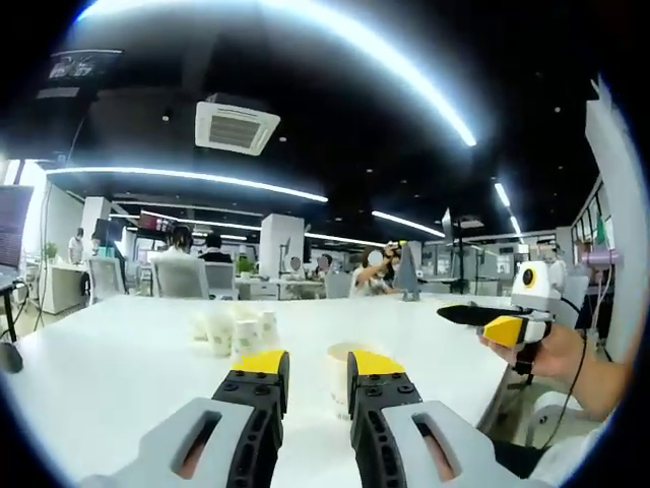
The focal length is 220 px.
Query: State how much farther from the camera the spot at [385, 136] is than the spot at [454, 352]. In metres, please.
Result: 1.99
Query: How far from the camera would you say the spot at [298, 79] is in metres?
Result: 1.60
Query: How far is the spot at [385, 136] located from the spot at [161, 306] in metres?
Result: 2.85
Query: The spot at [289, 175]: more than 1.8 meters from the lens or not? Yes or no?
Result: yes
